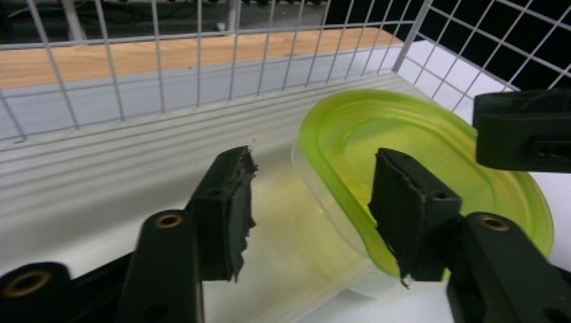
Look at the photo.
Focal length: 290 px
Operator: For point (46, 225) and point (489, 225), whose distance to the camera is larger?
Robot: Of the pair point (46, 225) and point (489, 225), the one farther out is point (46, 225).
Operator: What's the z-distance of point (454, 162) from the camera?
Robot: Point (454, 162) has a depth from the camera of 15.3cm.
Operator: What's the camera's distance to point (284, 172)?
Robot: Point (284, 172) appears at a camera distance of 18.9cm.
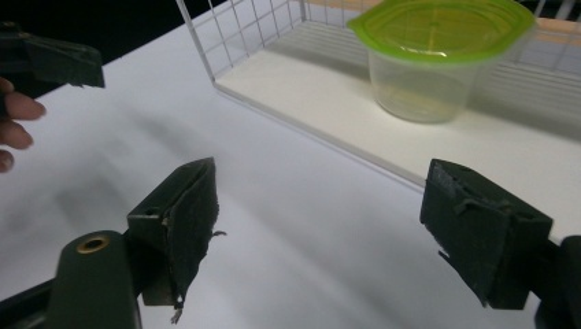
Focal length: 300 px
Operator: For point (470, 185) and point (247, 103), whose distance to the camera is larger?
Robot: Of the pair point (470, 185) and point (247, 103), the one farther out is point (247, 103).
Operator: What's the z-distance of point (226, 228) from the camera?
Robot: Point (226, 228) has a depth from the camera of 20.9cm.
Operator: What's the camera's distance to point (218, 311)?
Robot: Point (218, 311) appears at a camera distance of 17.1cm.
